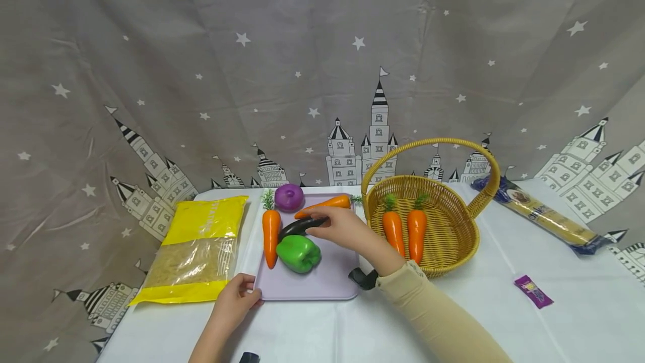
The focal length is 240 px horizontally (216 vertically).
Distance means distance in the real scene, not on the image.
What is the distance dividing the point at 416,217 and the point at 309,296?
0.989 ft

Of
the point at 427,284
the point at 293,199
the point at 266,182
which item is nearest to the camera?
the point at 427,284

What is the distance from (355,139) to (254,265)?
1.315 feet

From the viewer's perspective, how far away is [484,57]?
1.501 ft

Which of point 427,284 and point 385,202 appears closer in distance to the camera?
point 427,284

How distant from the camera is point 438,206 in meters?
0.624

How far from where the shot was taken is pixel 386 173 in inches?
27.35

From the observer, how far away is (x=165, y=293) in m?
0.472

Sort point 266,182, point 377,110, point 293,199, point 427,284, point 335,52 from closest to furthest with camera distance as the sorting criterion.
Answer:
point 427,284, point 335,52, point 377,110, point 293,199, point 266,182

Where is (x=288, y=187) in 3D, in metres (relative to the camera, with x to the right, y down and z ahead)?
(-0.114, 0.018, 0.627)

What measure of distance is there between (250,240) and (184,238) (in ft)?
0.475

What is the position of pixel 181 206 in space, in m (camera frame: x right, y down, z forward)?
(-0.393, 0.073, 0.630)

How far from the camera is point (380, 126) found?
0.586 m

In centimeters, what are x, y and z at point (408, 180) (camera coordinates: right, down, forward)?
(19.6, -0.4, 63.2)

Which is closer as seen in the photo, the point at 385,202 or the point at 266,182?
the point at 385,202

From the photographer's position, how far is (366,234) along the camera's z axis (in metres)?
0.375

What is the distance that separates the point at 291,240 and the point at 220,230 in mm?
185

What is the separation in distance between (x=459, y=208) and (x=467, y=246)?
0.319 ft

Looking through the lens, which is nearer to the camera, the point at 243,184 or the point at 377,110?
the point at 377,110

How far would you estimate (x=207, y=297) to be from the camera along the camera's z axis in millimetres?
474

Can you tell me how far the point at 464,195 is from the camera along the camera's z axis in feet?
2.202

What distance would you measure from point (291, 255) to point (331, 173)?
0.937ft

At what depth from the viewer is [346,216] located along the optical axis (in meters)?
0.396
